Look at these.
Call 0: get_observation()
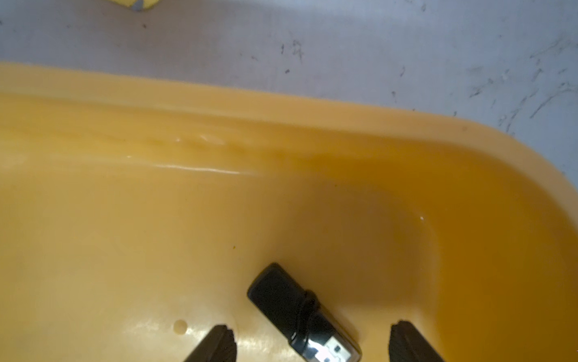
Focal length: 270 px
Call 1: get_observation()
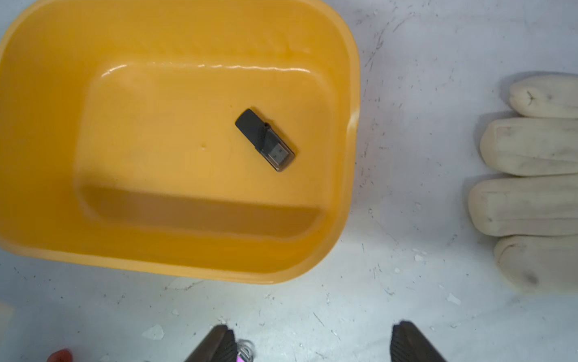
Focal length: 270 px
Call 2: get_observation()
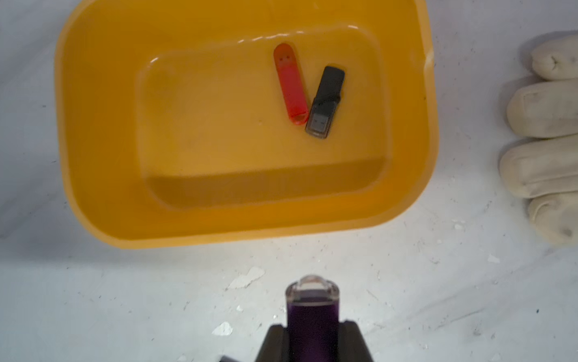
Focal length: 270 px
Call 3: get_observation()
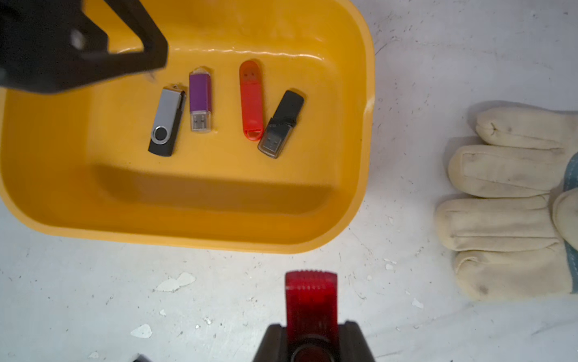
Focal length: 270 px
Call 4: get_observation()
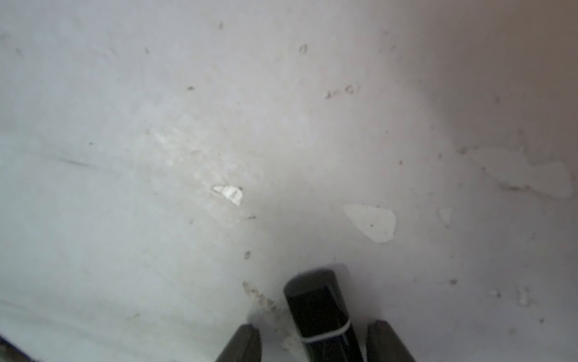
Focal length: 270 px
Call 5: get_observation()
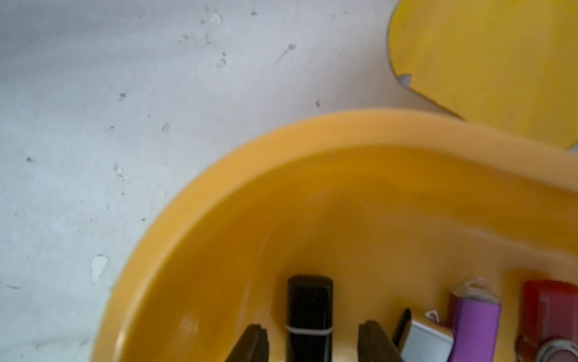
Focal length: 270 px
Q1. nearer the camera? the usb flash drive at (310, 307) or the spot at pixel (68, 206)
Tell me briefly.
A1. Going with the usb flash drive at (310, 307).

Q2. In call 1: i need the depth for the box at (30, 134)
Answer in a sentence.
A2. Its depth is about 21.9 centimeters.

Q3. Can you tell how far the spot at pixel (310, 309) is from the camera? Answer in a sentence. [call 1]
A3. The camera is 20.9 centimeters from the spot at pixel (310, 309).

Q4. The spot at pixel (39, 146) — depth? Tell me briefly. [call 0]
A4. 12.3 centimeters from the camera.

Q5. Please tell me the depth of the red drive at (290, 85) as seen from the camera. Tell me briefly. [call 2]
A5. Somewhere near 22.7 centimeters.

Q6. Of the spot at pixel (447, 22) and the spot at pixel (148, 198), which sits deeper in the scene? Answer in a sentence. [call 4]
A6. The more distant is the spot at pixel (148, 198).

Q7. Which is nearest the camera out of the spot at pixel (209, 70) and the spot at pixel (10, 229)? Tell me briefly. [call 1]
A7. Going with the spot at pixel (10, 229).

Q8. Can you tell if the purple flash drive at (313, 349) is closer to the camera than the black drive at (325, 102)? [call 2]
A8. yes

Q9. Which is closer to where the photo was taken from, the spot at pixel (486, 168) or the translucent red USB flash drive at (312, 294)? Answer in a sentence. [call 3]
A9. The nearer one is the translucent red USB flash drive at (312, 294).

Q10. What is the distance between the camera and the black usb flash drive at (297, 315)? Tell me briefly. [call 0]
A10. Roughly 11.2 centimeters.

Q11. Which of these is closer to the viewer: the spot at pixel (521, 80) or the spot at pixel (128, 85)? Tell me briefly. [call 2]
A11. Should be the spot at pixel (521, 80).

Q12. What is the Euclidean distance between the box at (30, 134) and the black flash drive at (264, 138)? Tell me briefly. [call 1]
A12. Somewhere around 17.2 centimeters.

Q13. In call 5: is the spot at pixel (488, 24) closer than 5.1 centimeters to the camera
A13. no

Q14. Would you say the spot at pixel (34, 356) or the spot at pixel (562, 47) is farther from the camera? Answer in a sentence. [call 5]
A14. The spot at pixel (34, 356) is the farther one.

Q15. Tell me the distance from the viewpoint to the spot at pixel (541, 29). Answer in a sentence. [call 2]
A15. The depth is 20.2 centimeters.

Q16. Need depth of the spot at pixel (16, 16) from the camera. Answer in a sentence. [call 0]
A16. The spot at pixel (16, 16) sits about 12.4 centimeters away.

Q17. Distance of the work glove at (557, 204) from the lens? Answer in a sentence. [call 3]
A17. It's 19.3 centimeters away.

